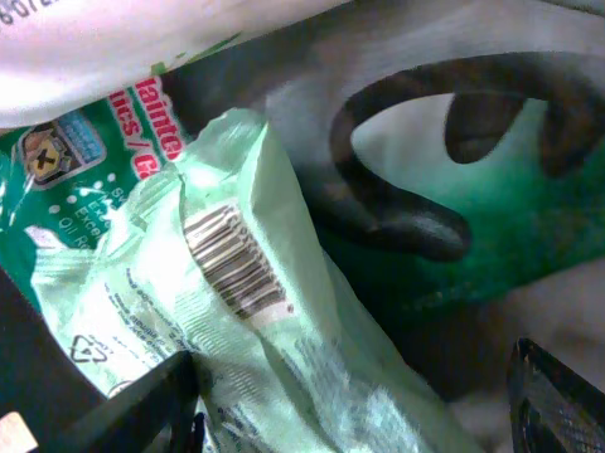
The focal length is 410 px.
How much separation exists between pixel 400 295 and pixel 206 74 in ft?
0.23

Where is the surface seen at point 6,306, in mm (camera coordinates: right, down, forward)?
(-86, 23, 127)

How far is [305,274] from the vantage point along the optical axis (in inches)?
3.17

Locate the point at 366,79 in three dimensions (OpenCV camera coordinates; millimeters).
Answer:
(14, -32, 89)

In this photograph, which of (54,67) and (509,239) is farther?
(509,239)

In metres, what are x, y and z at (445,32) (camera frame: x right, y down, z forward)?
(0.030, -0.041, 0.082)

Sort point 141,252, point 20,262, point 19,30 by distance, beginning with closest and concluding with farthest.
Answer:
point 19,30
point 141,252
point 20,262

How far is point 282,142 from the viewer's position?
0.10 metres

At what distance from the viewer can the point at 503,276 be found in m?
0.10

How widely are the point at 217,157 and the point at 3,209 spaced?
66 mm

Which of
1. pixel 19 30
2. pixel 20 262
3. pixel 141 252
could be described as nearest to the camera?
pixel 19 30

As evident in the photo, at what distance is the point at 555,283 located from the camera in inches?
3.97

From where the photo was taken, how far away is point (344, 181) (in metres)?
0.10

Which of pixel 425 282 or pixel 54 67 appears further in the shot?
pixel 425 282

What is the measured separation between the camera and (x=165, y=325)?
88 millimetres

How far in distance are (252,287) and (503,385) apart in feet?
0.27

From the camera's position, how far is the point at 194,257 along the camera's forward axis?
8.2 centimetres

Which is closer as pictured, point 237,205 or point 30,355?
point 237,205

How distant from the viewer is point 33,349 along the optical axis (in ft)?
0.43

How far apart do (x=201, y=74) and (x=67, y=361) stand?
3.95 inches

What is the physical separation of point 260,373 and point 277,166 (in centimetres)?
4.1

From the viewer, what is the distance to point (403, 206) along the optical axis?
0.10 meters

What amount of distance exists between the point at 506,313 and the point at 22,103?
4.62 inches
